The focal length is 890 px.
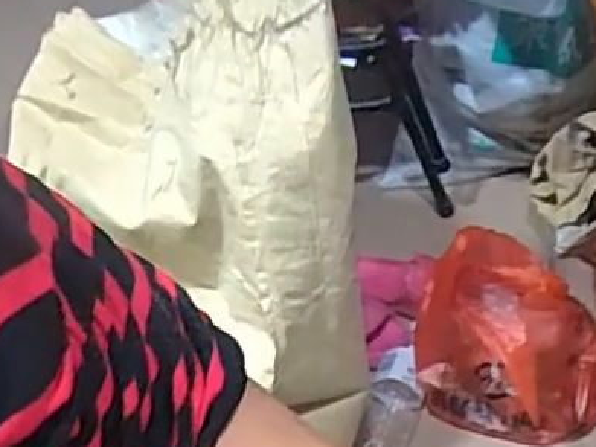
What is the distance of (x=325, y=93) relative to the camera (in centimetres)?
79.8

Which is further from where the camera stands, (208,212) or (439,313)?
(439,313)

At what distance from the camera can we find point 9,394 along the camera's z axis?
0.817 ft

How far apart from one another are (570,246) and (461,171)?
37.6cm

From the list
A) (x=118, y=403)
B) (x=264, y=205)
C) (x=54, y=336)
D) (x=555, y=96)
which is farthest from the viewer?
(x=555, y=96)

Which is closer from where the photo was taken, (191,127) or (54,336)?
(54,336)

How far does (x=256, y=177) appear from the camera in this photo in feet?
2.635

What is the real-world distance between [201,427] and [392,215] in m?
1.083

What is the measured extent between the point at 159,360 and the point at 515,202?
101.6cm

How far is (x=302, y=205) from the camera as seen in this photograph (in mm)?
800

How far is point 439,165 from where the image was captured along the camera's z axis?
1.297 meters

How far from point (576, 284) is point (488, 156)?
251 mm

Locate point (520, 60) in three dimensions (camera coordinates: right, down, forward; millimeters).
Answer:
(286, -211, 1124)

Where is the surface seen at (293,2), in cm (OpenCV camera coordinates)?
(-0.3, -19.0, 77.9)

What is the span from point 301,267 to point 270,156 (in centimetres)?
10.4

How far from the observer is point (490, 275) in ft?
3.451

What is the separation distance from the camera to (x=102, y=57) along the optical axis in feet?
3.472

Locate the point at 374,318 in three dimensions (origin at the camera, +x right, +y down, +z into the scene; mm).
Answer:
(105, 130, 1230)

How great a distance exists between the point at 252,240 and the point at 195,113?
0.120 metres

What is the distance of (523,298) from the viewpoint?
1056 millimetres

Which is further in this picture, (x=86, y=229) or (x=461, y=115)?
(x=461, y=115)

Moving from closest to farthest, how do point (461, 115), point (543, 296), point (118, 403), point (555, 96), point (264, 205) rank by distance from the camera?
1. point (118, 403)
2. point (264, 205)
3. point (543, 296)
4. point (555, 96)
5. point (461, 115)

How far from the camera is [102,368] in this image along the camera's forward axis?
0.286m
